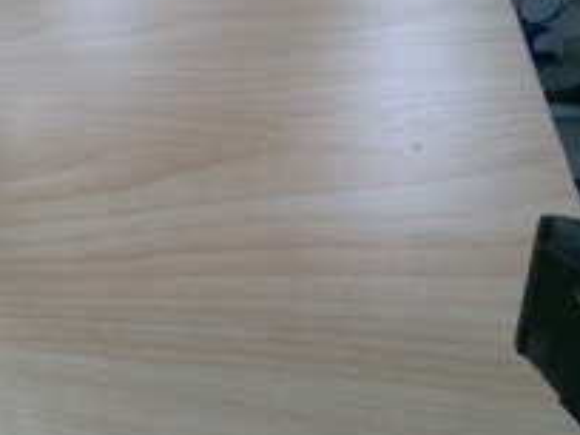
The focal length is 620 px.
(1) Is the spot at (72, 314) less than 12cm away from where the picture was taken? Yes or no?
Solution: no
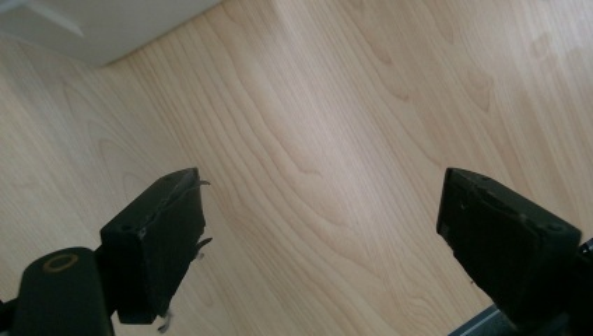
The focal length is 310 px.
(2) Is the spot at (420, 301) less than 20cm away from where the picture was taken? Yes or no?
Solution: no
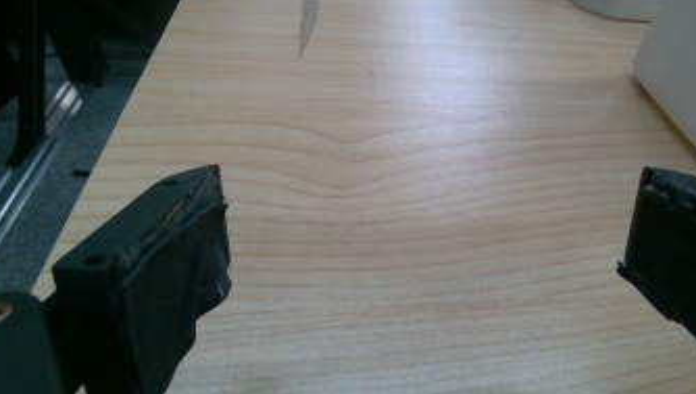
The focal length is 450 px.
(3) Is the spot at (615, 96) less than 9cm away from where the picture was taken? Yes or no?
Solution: no
